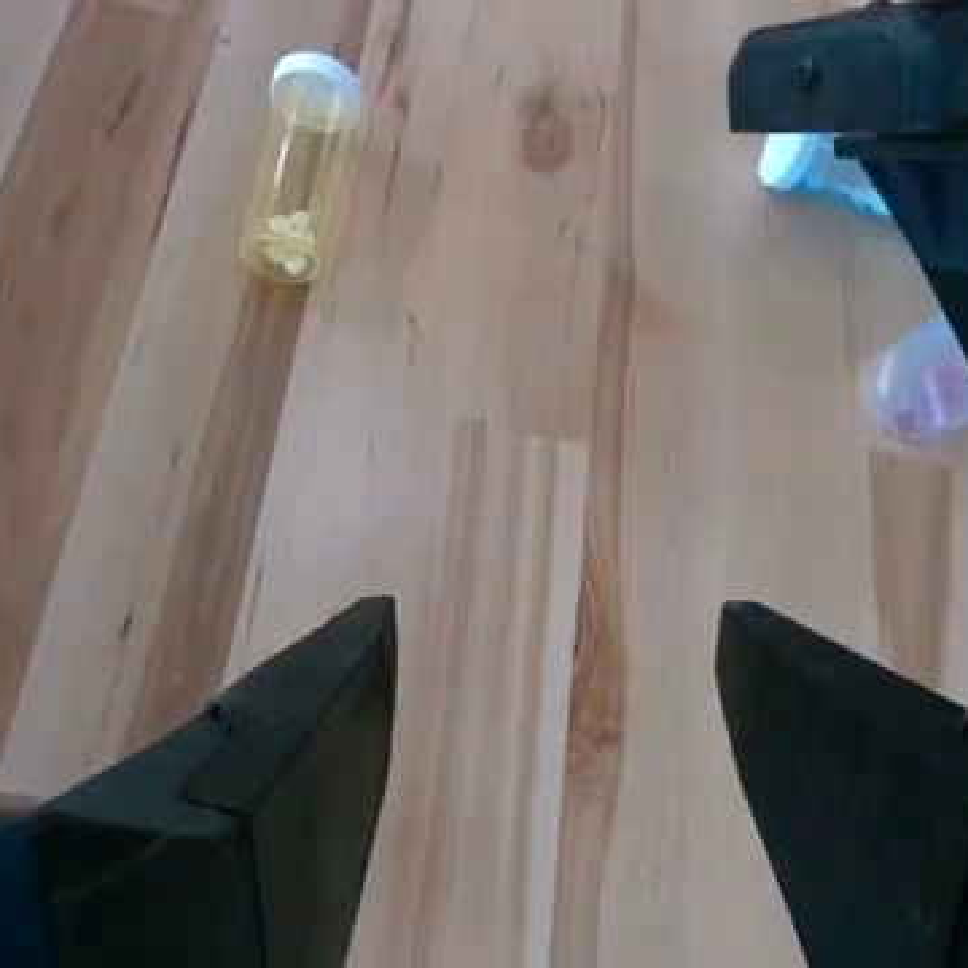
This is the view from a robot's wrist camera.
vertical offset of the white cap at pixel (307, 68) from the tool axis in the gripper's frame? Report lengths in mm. up 84
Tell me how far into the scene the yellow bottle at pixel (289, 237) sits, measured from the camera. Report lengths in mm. 248
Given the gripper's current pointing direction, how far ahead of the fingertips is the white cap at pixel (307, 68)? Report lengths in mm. 173
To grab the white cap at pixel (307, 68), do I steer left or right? left
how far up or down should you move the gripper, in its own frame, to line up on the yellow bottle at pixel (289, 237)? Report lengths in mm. up 39
